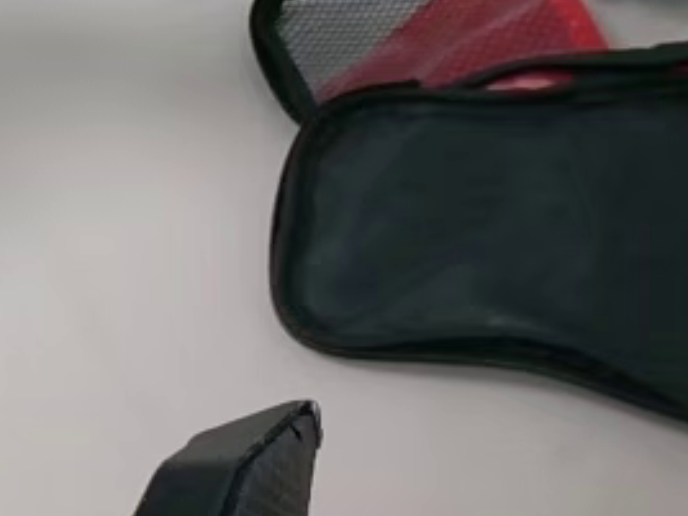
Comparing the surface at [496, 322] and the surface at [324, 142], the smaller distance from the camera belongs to the surface at [496, 322].
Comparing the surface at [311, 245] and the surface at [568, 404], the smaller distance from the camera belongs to the surface at [568, 404].
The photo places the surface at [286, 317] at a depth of 27.1 cm.
